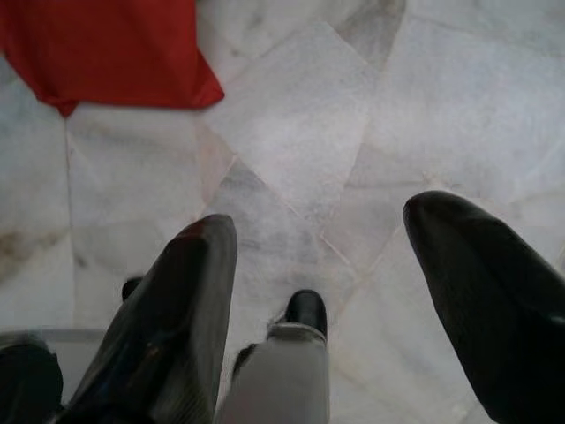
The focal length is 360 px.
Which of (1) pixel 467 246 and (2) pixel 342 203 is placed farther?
(2) pixel 342 203

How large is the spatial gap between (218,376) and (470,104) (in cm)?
69.8

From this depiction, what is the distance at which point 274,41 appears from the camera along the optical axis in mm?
677

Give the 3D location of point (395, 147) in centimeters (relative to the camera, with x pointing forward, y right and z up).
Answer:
(64.2, 21.1, 10.8)

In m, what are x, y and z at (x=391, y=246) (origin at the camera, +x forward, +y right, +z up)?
(0.637, 0.202, -0.072)

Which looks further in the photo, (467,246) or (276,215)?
(276,215)

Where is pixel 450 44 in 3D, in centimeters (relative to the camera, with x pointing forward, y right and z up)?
(64.1, 31.2, 29.4)

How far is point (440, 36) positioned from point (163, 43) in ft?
1.59

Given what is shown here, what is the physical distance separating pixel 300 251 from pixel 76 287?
1.488 ft

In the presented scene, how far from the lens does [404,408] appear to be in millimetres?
628

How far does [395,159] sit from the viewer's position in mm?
642

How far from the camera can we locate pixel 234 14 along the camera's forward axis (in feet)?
2.26

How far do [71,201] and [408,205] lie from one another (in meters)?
0.76

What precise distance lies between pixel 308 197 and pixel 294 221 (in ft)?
0.17

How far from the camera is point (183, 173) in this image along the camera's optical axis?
0.69 meters

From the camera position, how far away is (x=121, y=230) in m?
0.70

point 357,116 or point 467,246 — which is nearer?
point 467,246

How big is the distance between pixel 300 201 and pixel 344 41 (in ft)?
1.02

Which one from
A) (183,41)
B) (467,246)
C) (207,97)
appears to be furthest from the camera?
(207,97)

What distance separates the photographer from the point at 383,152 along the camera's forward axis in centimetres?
64.4

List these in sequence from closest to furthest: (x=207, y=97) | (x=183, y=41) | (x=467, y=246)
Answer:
(x=467, y=246) → (x=183, y=41) → (x=207, y=97)

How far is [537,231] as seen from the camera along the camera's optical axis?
2.027ft

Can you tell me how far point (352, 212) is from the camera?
64.6cm
